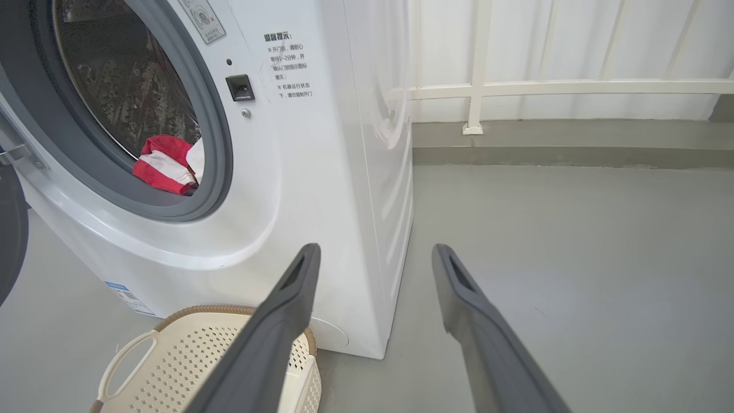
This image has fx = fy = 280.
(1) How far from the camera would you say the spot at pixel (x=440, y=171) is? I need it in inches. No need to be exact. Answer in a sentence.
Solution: The distance between the lens and the spot at pixel (x=440, y=171) is 40 in.
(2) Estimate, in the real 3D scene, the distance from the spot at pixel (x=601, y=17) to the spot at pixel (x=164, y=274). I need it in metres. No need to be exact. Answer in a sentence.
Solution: The straight-line distance between the spot at pixel (x=601, y=17) and the spot at pixel (x=164, y=274) is 1.34 m.
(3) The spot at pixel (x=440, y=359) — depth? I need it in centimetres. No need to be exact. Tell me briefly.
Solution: The depth of the spot at pixel (x=440, y=359) is 49 cm.
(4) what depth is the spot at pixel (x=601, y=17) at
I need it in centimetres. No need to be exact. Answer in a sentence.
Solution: Relative to the camera, the spot at pixel (x=601, y=17) sits at a depth of 82 cm.
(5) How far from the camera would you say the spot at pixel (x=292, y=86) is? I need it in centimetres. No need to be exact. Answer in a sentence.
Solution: The distance between the lens and the spot at pixel (x=292, y=86) is 21 cm.
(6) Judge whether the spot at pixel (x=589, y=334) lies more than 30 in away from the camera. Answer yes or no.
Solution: No.
